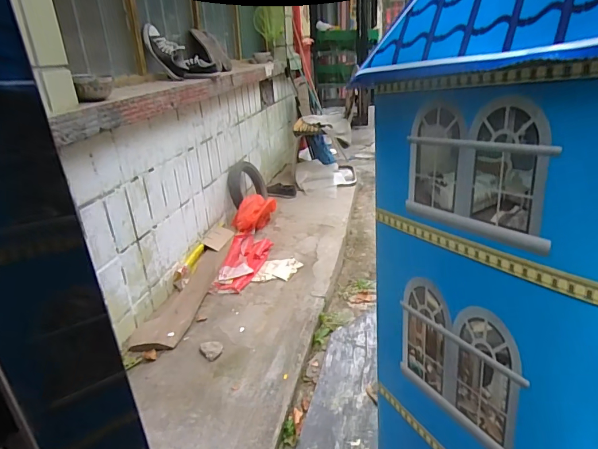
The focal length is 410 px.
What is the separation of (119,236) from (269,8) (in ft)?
5.601

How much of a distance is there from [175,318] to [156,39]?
1027 mm

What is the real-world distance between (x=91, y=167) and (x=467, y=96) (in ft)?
3.615

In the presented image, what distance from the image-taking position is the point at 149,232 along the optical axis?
56.51 inches

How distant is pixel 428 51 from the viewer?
26.9 centimetres

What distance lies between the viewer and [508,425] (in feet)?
0.912

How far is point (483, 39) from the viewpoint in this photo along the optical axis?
23.8 centimetres

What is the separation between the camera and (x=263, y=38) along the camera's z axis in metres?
2.495

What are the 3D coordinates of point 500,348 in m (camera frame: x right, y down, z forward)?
(0.135, 0.083, 0.274)

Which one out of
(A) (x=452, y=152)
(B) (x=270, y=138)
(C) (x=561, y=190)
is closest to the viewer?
(C) (x=561, y=190)

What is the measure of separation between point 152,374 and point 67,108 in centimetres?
79.4

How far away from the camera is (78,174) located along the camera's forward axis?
1077mm

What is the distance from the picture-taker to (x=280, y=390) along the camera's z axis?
1.183 meters

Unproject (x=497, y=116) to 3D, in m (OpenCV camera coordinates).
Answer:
(0.120, -0.065, 0.246)

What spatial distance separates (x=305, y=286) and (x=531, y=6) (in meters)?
1.454

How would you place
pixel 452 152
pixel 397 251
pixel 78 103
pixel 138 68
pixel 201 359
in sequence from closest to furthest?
pixel 452 152
pixel 397 251
pixel 78 103
pixel 201 359
pixel 138 68

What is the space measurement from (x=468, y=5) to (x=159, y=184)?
1.349 meters

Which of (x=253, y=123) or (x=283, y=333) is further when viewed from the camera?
(x=253, y=123)

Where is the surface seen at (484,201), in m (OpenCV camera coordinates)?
(0.120, -0.015, 0.264)

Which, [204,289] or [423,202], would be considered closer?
[423,202]

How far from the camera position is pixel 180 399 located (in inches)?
45.92

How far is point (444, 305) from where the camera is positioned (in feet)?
1.033
